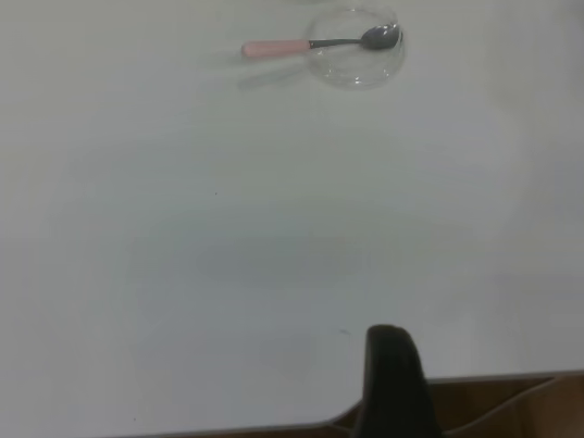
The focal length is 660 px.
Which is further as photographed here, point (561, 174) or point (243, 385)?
point (561, 174)

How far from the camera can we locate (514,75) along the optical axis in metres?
0.558

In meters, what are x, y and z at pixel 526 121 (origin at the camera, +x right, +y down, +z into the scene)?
(0.187, -0.078, 0.538)

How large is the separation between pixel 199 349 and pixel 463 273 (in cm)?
19.5

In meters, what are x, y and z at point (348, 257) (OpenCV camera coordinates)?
(0.041, 0.028, 0.487)

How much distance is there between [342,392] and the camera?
444 mm

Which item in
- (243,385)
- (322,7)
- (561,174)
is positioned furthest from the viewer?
(322,7)

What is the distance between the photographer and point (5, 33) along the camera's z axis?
22.80 inches

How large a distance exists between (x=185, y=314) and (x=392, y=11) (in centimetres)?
32.1

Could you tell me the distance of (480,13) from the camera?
1.924 ft

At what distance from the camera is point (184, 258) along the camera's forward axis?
1.596 ft

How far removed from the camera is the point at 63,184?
51.4 cm

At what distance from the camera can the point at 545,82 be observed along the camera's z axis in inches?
21.84

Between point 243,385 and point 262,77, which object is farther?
point 262,77

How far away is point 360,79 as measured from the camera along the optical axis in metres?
0.556

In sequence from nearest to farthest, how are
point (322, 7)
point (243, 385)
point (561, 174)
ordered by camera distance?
point (243, 385) < point (561, 174) < point (322, 7)

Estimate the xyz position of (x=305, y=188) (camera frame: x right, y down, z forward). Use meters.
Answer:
(0.010, -0.024, 0.512)

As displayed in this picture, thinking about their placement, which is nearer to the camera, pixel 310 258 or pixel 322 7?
pixel 310 258

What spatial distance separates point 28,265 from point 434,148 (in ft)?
1.047

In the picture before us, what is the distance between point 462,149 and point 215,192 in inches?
7.73

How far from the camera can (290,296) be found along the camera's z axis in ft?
1.553

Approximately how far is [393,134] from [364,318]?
15.7 cm

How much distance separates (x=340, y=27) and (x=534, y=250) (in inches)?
9.80
